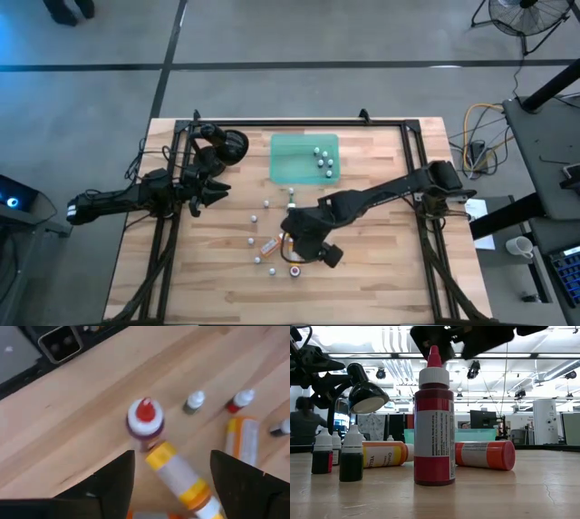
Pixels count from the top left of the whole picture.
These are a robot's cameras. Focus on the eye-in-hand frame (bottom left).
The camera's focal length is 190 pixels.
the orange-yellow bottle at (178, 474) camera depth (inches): 7.7
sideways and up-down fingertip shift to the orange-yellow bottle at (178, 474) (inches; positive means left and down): -0.3, +2.3
